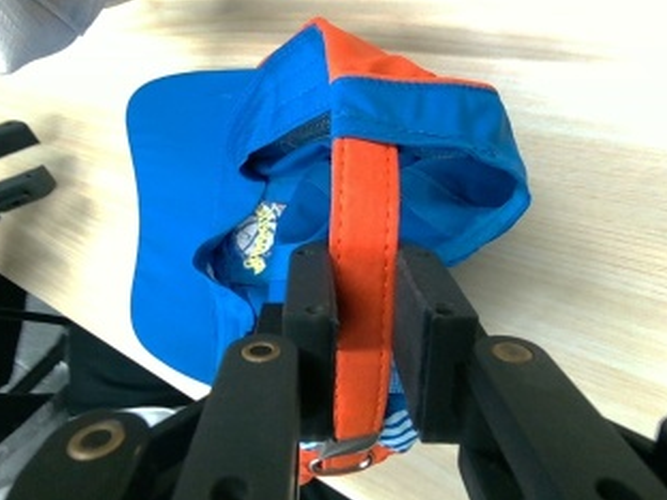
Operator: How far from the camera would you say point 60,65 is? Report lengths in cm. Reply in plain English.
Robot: The camera is 35.7 centimetres from point 60,65.
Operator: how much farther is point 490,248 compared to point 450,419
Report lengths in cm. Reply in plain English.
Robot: 11.7 centimetres behind.
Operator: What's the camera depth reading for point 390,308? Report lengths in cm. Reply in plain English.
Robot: I'd say 10.7 centimetres.
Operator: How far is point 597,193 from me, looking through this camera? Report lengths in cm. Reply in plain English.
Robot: I'd say 17.9 centimetres.
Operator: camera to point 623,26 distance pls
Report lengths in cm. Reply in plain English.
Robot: I'd say 17.3 centimetres.
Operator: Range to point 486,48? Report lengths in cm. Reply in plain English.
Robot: 19.8 centimetres, roughly.
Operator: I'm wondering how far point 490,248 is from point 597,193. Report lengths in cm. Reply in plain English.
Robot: Roughly 4.4 centimetres in a straight line.
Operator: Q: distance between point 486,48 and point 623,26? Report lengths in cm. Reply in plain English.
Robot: 4.9 centimetres or so.
